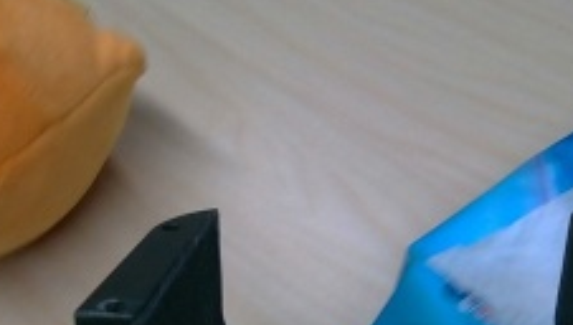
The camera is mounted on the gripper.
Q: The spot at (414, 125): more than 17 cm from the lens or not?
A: Yep.
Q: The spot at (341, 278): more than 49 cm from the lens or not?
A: Nope.
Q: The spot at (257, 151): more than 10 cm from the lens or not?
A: Yep.
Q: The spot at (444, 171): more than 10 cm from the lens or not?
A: Yep.
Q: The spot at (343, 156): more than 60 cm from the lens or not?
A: Nope.
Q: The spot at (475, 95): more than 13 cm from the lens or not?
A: Yep.
